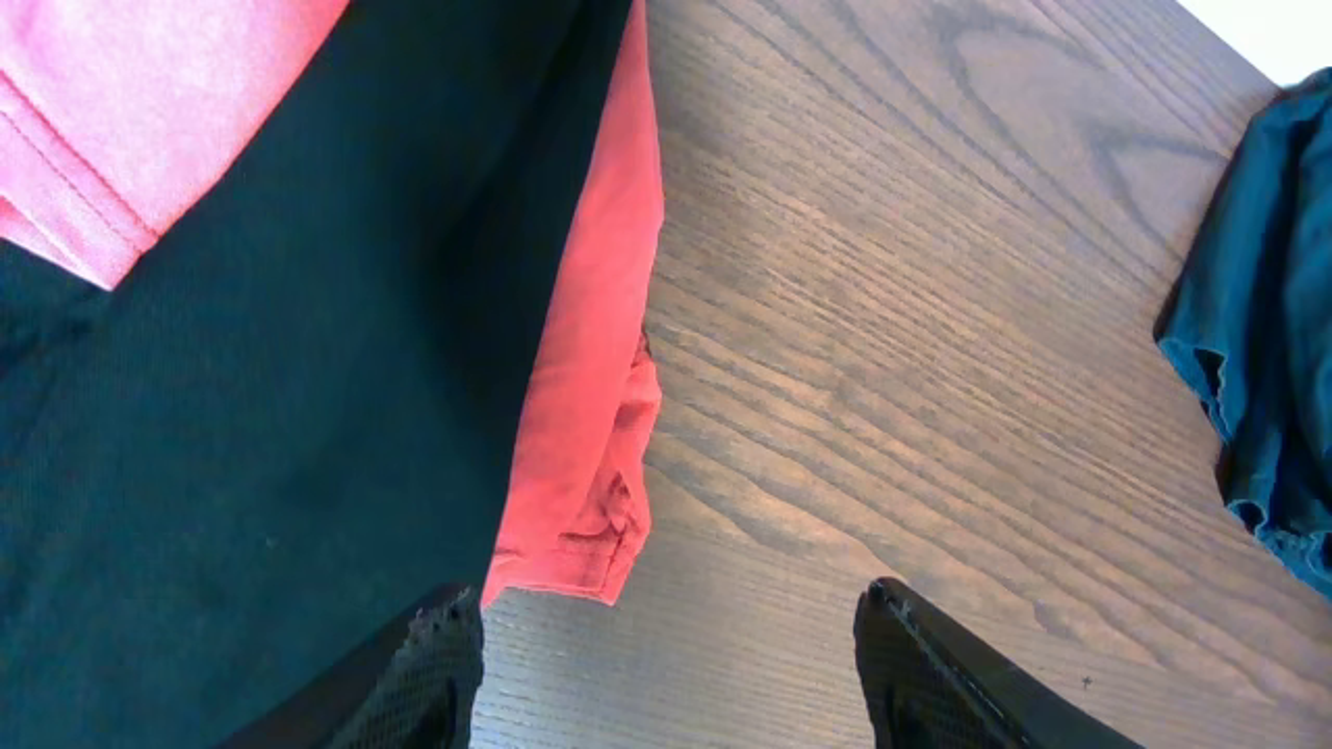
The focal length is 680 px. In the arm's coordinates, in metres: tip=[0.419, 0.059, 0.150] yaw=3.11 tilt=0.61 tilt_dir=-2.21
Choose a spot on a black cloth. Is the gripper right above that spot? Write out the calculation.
Black cloth: at (261, 404)
Going straight down, the gripper lands at: (510, 486)
Offset right in the image ≈ -0.072 m
Offset up in the image ≈ 0.028 m
Image right, in the arm's axes = (cos(yaw), sin(yaw)) = (cos(3.11), sin(3.11)) = (-1.000, 0.032)
Image up, in the arm's axes = (-sin(yaw), cos(yaw)) = (-0.032, -1.000)
Move = offset right × image right + offset up × image up = -0.072 × (-1.000, 0.032) + 0.028 × (-0.032, -1.000) = (0.071, -0.030) m
New position = tip + move = (0.419, 0.059) + (0.071, -0.030) = (0.490, 0.029) m
Distance to move = √(0.071² + (-0.030)²) = 0.077 m
Lined up (within 0.02 m)? 0.077 ≥ 0.02, so no
